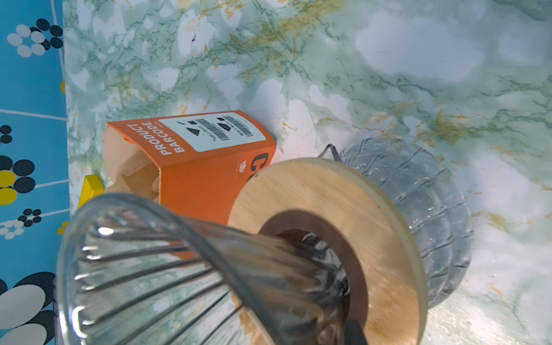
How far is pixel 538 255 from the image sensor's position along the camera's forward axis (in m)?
0.16

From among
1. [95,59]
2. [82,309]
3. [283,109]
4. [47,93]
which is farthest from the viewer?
[47,93]

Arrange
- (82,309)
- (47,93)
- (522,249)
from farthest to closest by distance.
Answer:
(47,93)
(522,249)
(82,309)

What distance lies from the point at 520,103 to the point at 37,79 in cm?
70.9

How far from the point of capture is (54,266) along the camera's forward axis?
70.4 centimetres

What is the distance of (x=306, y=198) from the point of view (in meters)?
0.13

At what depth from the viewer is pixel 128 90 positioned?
430mm

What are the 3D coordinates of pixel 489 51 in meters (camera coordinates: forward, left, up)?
(0.160, -0.125, 0.067)

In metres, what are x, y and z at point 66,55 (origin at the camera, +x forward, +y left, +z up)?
(0.538, 0.317, 0.173)

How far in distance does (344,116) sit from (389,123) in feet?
0.12

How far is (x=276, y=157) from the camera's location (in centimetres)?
28.0

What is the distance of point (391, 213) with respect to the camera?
0.349ft

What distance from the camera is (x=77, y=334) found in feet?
0.43

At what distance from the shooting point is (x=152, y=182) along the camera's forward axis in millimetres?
222

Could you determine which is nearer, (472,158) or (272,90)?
(472,158)

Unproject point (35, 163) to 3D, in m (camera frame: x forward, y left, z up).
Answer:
(0.633, 0.418, 0.016)

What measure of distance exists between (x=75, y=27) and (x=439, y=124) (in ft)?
1.76

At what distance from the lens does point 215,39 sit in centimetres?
31.2

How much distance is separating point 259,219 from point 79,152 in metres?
0.51

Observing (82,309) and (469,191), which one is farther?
(469,191)

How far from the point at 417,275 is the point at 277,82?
20.3 cm

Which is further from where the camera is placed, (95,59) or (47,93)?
(47,93)

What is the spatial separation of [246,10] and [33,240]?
2.031 ft
